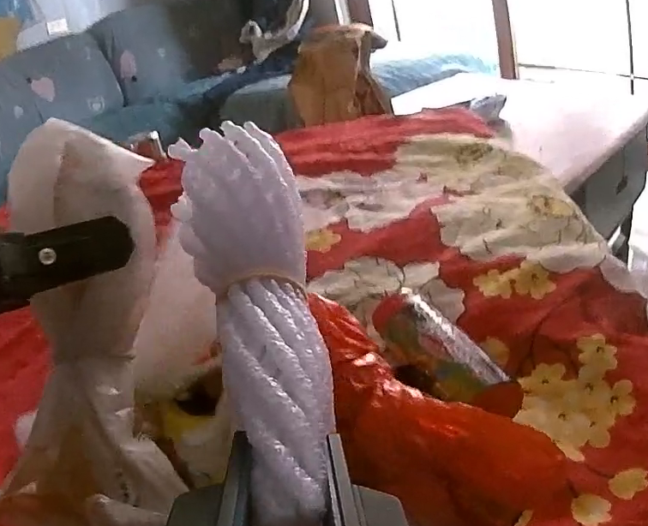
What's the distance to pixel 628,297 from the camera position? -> 267 millimetres
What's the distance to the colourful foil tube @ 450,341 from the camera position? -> 234 millimetres
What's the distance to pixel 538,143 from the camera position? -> 1001 millimetres
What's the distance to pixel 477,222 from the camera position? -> 363 millimetres
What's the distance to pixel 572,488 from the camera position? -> 176 millimetres
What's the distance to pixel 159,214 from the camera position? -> 533 millimetres
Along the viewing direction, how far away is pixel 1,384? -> 310 millimetres
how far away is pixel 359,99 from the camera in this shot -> 1006 millimetres
